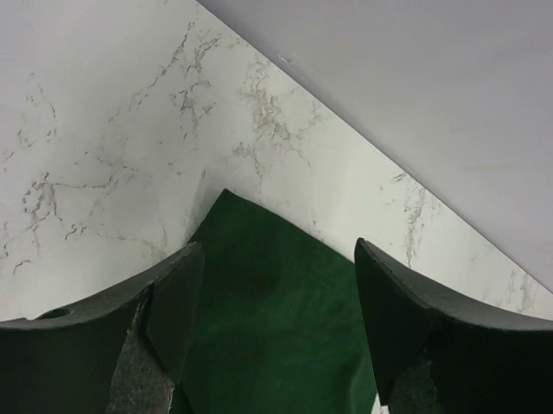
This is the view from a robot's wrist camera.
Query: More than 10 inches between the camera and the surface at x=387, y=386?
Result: no
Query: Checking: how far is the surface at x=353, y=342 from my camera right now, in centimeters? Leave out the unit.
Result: 23.3
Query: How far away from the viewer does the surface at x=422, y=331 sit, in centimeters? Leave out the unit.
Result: 7.7
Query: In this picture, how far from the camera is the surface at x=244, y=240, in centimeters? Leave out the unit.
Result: 18.6
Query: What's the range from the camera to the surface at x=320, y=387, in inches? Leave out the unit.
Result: 8.3
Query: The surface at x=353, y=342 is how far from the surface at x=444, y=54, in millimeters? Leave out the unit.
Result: 183
